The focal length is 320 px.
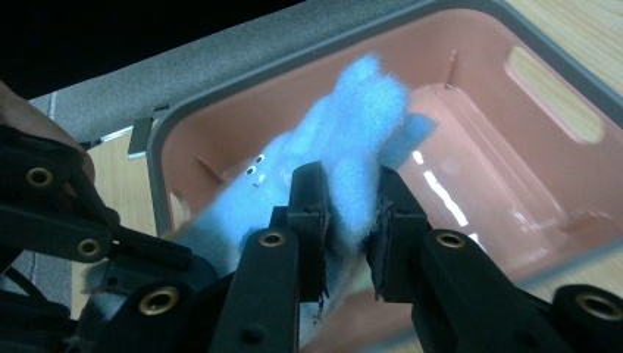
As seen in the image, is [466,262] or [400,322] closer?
[466,262]

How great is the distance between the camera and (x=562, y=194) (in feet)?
0.747

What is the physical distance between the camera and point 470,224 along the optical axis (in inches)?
9.38

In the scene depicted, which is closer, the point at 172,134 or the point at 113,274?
the point at 113,274

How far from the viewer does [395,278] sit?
0.079 metres

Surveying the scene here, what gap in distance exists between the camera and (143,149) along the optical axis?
1.090 ft

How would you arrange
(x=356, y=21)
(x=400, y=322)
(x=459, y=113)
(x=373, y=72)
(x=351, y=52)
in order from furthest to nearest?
(x=356, y=21)
(x=459, y=113)
(x=351, y=52)
(x=400, y=322)
(x=373, y=72)

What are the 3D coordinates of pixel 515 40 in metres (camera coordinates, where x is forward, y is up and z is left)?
(0.217, 0.093, -0.140)

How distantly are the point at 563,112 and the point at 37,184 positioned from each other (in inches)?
10.50

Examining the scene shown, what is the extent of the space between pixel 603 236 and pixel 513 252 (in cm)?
5.1

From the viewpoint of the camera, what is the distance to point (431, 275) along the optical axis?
6.5 centimetres

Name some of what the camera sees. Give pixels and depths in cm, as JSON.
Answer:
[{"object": "blue toy", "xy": [346, 138], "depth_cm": 9.9}]

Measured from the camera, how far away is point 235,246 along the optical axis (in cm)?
10.4

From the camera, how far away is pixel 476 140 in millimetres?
267

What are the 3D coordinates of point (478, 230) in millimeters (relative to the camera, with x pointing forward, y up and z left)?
(236, -40, -124)

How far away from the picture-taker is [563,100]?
201 millimetres

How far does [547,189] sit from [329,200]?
0.226m

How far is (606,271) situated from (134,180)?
15.43 inches
